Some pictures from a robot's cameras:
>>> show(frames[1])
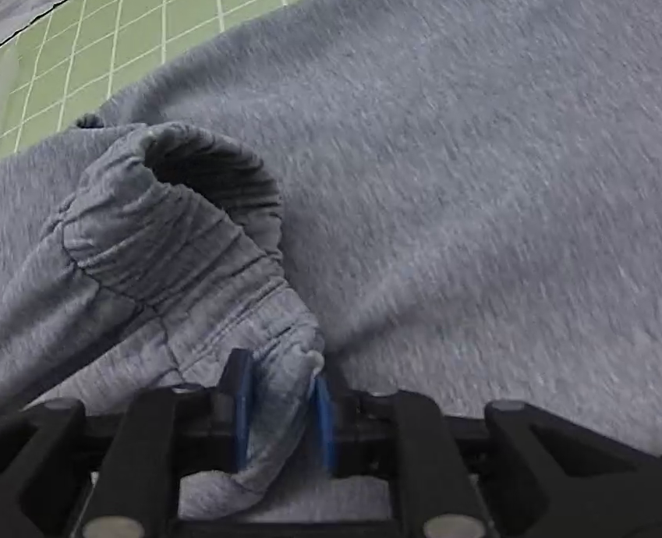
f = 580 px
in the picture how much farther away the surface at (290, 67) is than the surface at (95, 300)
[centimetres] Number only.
10.5

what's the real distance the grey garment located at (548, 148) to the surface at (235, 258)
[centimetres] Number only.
11.0

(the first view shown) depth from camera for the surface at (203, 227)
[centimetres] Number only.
14.4

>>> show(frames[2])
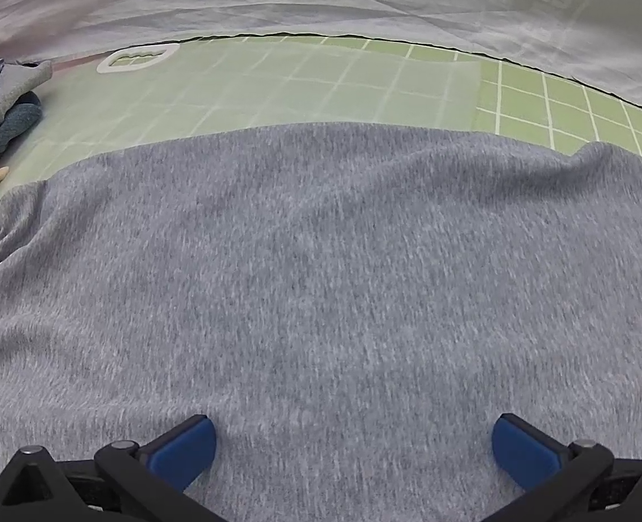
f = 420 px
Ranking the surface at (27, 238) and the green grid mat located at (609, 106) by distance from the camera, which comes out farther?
green grid mat located at (609, 106)

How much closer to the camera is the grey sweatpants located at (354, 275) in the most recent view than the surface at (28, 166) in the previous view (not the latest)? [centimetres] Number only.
2.8

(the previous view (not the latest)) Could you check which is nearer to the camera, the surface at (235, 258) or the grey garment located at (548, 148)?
surface at (235, 258)

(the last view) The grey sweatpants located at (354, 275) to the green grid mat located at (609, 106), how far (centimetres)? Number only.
27.7

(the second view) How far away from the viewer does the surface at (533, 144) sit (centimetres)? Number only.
22.7

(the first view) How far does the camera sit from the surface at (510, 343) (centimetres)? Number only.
16.5

